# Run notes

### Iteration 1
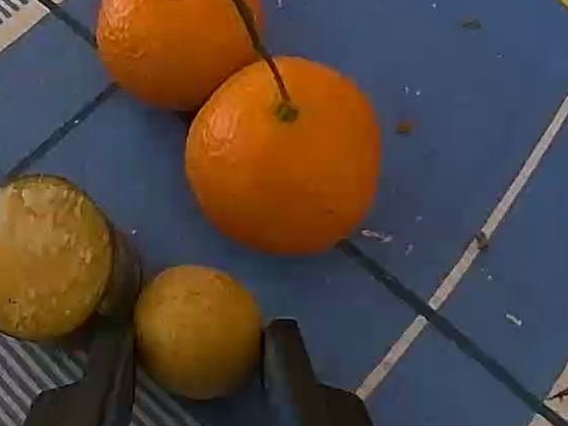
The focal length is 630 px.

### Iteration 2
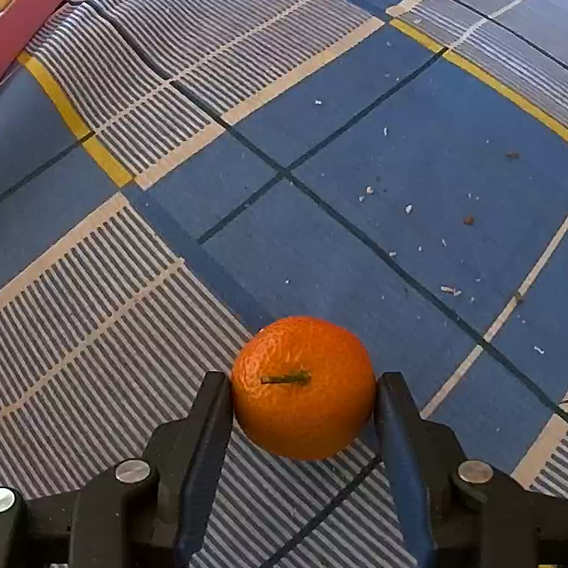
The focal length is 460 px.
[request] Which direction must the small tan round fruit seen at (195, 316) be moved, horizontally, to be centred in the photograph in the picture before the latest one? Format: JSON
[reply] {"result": "right"}

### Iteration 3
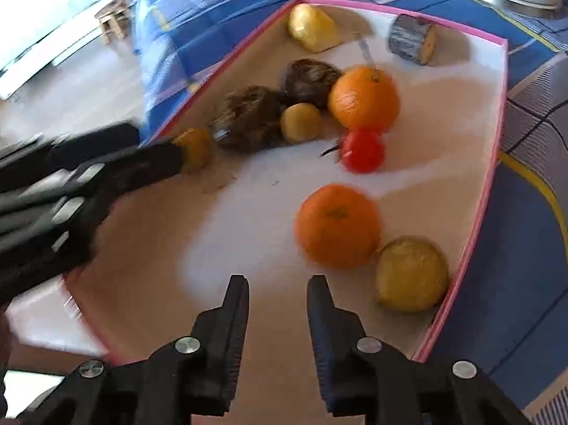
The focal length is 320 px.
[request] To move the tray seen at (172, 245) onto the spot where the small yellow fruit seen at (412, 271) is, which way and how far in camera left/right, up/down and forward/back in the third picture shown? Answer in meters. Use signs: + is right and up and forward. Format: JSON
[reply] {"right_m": 0.119, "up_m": -0.002, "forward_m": -0.065}
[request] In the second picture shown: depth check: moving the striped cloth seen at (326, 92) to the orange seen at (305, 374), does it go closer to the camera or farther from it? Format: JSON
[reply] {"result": "closer"}
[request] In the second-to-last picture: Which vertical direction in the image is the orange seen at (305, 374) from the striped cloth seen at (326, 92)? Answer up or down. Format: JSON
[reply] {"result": "down"}
